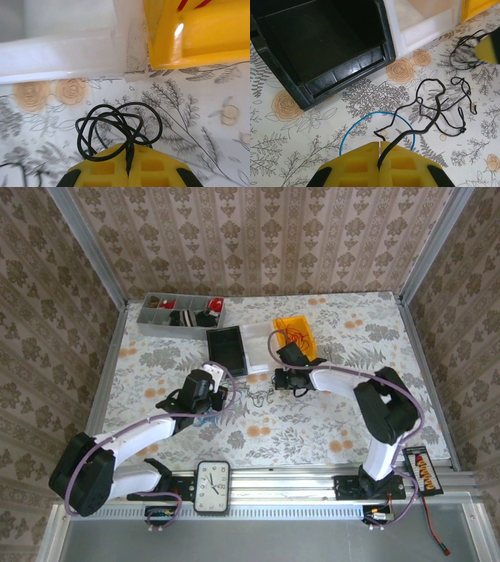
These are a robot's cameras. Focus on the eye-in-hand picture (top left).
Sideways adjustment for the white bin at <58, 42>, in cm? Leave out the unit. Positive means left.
3.7
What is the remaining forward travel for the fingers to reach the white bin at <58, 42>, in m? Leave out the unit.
0.015
